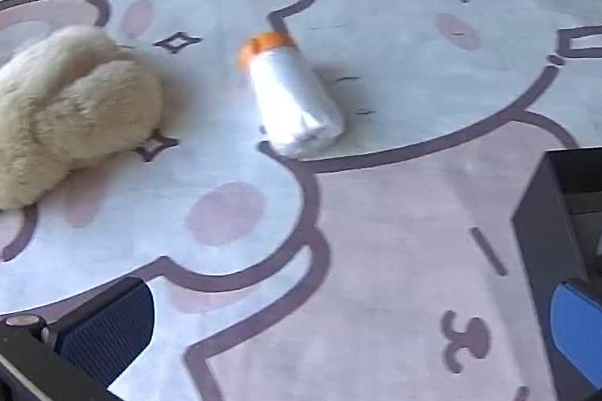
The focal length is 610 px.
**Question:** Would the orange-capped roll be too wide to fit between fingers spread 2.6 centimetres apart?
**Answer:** yes

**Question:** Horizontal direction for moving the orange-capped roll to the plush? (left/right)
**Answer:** left

